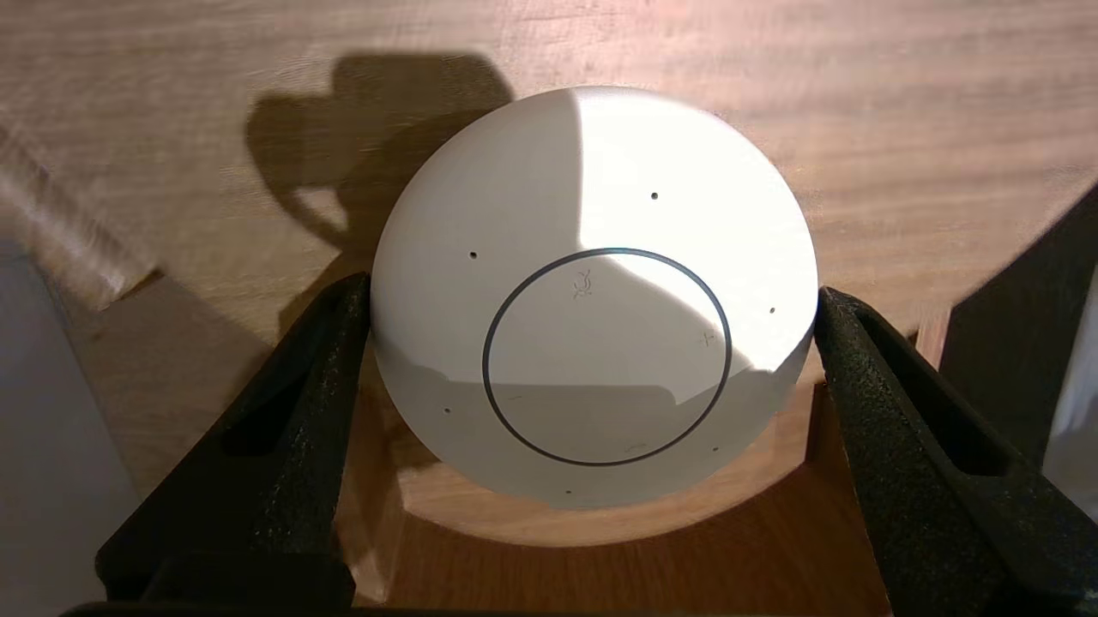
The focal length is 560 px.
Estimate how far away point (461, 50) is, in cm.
14.6
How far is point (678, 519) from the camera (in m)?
0.311
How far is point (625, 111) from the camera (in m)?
0.103
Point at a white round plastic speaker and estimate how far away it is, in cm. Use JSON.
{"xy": [593, 294], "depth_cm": 10.8}
